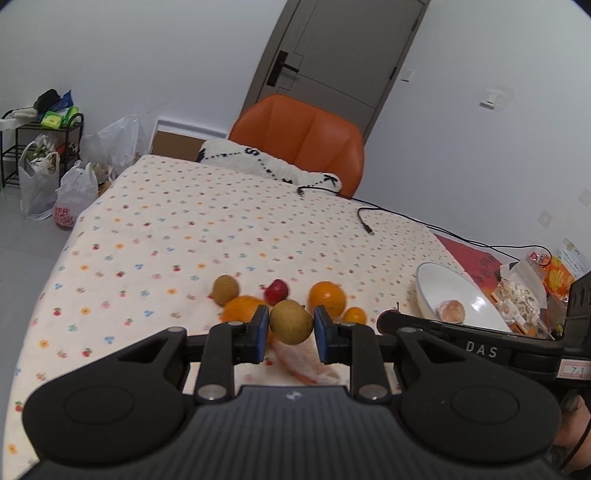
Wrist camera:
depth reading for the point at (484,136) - 973 mm
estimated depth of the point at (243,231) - 354 mm
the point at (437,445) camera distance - 38 mm
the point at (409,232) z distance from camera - 607 mm
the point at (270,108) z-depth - 891 mm
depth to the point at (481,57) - 926 mm
